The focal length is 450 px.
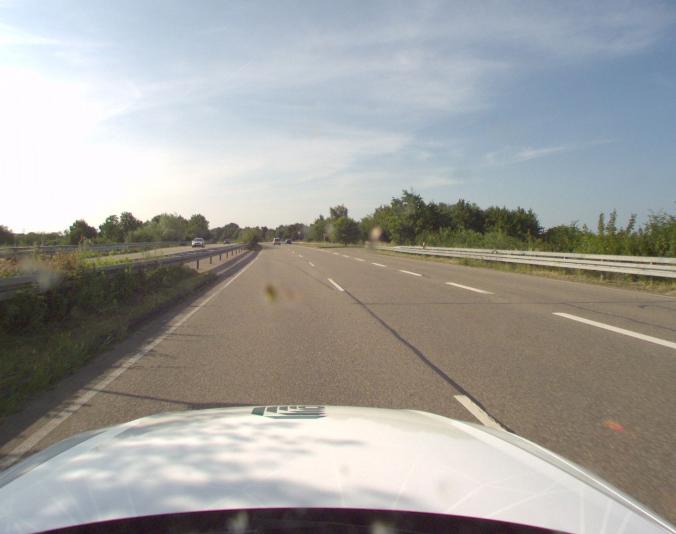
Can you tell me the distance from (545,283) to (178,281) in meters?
11.6

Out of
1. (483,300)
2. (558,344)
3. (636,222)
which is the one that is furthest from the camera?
(636,222)

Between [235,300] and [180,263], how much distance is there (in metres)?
5.85

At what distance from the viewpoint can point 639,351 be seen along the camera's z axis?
21.4 ft

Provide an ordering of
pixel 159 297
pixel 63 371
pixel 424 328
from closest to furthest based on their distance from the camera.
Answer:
pixel 63 371, pixel 424 328, pixel 159 297

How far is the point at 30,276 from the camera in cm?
616

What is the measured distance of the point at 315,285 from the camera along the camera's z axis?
47.4 ft

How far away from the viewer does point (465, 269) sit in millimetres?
21848

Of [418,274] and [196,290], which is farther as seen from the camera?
[418,274]

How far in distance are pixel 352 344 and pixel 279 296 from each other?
5513mm

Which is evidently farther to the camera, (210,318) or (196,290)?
(196,290)

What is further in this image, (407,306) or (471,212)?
(471,212)

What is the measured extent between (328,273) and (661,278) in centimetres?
1100

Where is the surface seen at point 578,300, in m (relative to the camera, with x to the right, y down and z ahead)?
(5.39, 0.72, 11.16)

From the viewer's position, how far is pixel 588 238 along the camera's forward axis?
71.8 feet

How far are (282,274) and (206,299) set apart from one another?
26.0ft

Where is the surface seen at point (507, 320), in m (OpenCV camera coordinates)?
(2.94, 0.91, 8.56)

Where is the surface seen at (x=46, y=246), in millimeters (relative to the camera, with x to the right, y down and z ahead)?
(-18566, -1253, 26262)

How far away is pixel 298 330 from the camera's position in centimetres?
750

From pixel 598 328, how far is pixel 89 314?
335 inches

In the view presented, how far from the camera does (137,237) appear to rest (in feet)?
241

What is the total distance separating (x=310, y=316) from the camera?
8732 millimetres

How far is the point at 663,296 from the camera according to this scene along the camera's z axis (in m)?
12.1
